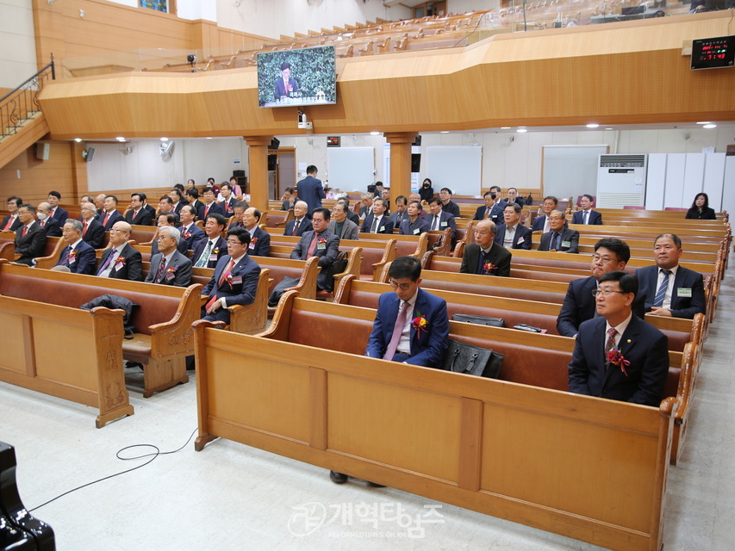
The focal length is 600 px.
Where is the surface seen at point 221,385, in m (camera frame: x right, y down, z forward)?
(-0.94, 0.71, 3.84)

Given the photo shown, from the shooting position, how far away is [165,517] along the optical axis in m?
3.15

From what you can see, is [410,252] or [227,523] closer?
[227,523]

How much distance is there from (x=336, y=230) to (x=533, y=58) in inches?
138

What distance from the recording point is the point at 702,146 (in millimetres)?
13692

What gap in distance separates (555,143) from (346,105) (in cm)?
688

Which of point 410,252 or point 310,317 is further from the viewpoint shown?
point 410,252

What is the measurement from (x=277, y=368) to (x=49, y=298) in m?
3.19

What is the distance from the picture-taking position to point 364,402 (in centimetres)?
332

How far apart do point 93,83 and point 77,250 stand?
762 centimetres

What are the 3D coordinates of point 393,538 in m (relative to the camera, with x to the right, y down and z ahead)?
(0.13, 1.31, 2.99)

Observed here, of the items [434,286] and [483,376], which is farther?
[434,286]

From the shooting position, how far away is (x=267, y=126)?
1129cm

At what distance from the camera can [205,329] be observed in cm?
384

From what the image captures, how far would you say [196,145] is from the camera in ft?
57.1

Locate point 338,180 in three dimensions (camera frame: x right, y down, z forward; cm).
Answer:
(-88, -286, 1797)

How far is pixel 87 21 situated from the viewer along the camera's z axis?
14.0m

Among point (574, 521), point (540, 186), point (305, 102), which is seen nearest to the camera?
point (574, 521)

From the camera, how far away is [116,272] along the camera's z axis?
574cm

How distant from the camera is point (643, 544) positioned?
2.70 meters

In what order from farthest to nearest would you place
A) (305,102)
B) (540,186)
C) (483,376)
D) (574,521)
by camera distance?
(540,186) > (305,102) > (483,376) > (574,521)

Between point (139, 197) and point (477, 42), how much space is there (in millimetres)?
5911

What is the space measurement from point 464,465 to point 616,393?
867 millimetres
